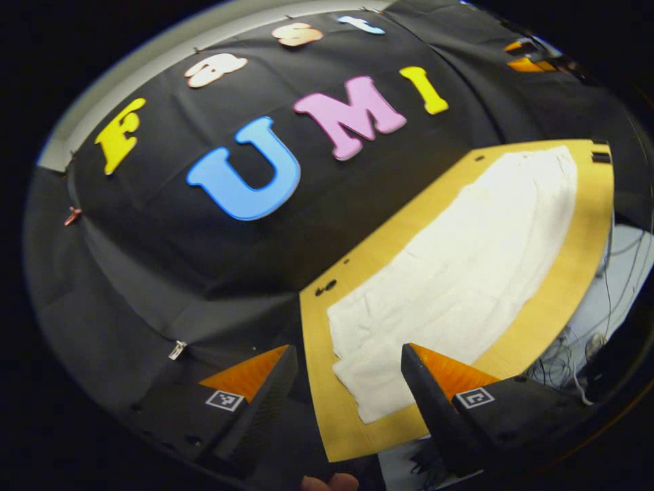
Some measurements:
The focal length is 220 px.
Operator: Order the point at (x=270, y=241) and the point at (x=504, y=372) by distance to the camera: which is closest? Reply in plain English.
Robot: That's the point at (x=504, y=372).
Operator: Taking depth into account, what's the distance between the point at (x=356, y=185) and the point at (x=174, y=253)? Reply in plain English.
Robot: 69.1 centimeters or so.
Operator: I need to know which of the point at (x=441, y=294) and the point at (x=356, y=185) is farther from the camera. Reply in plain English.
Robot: The point at (x=356, y=185) is the more distant one.
